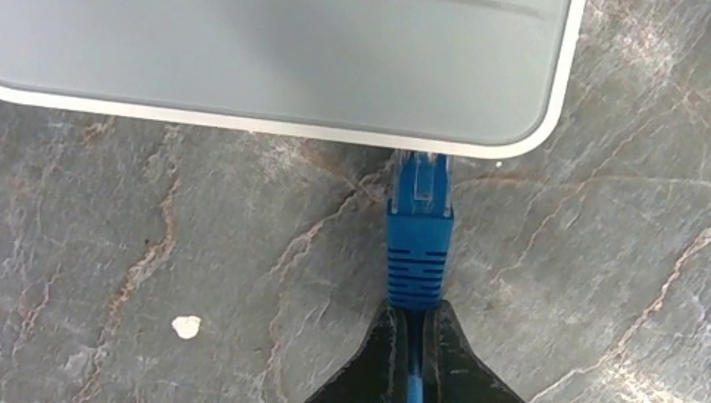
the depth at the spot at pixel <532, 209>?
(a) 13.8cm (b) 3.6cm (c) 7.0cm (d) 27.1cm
a
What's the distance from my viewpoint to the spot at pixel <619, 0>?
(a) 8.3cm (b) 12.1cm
b
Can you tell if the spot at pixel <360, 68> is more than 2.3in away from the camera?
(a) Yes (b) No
a
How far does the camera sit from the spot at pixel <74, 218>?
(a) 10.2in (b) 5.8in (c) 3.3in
b
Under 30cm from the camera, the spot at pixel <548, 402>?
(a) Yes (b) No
a
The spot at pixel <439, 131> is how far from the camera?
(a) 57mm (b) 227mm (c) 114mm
c
